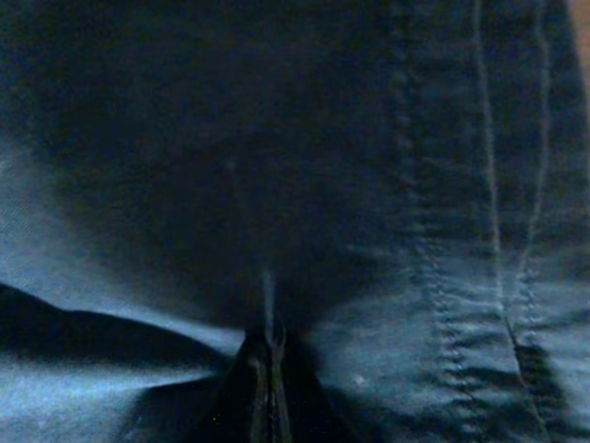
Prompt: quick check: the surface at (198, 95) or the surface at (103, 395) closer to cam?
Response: I'd say the surface at (198, 95).

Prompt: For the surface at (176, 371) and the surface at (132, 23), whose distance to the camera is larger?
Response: The surface at (176, 371) is further away.

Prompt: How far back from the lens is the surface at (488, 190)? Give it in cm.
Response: Around 7.6 cm.

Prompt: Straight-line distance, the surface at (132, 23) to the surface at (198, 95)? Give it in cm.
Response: It comes to 1.5 cm.

